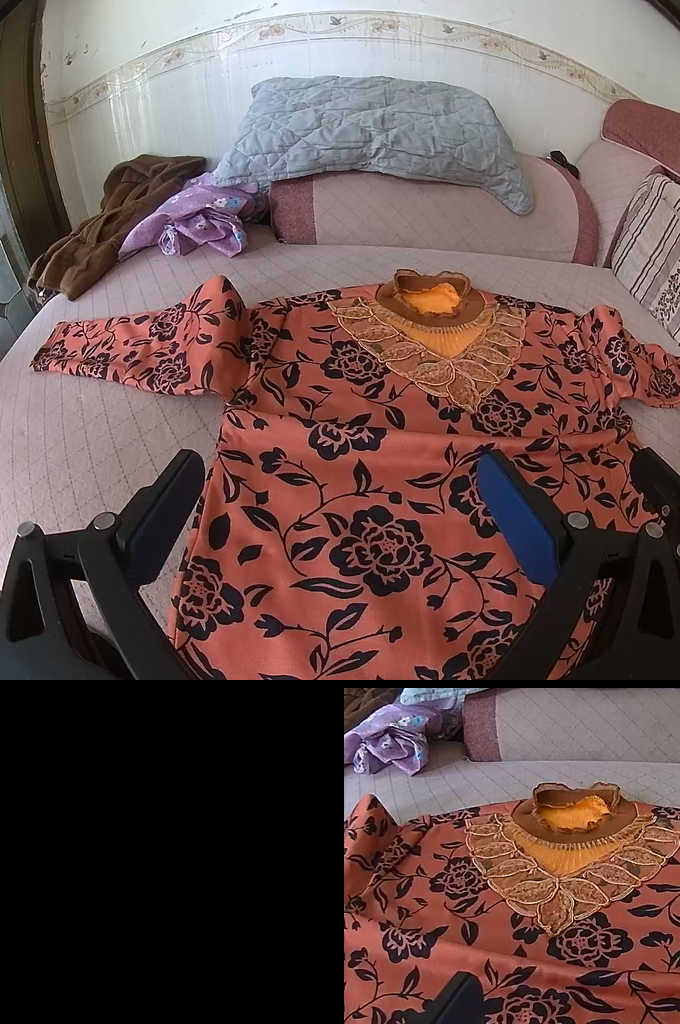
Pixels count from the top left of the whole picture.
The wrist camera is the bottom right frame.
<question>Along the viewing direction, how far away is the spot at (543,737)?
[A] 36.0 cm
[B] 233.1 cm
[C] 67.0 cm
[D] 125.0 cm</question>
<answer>[C] 67.0 cm</answer>
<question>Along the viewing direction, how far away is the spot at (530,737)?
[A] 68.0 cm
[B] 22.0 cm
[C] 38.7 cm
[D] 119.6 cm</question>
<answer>[A] 68.0 cm</answer>
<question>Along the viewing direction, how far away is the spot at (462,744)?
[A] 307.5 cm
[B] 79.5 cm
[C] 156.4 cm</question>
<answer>[B] 79.5 cm</answer>
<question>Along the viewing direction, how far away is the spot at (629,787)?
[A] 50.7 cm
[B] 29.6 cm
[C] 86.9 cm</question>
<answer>[A] 50.7 cm</answer>
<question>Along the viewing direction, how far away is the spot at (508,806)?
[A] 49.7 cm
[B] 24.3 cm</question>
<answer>[A] 49.7 cm</answer>
